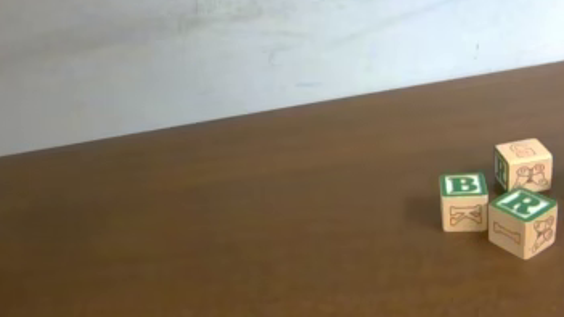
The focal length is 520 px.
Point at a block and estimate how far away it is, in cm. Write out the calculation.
Pixel: (524, 213)
Endpoints: (523, 189), (523, 258)
Size in pixels = 258 - 189 = 69 px
True size ≈ 4.6 cm
Distance = focal length × true size / size in pixels = 520 × 4.6 / 69 = 34.7 cm
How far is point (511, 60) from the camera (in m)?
0.57
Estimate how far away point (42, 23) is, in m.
0.60
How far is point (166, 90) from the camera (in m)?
0.64
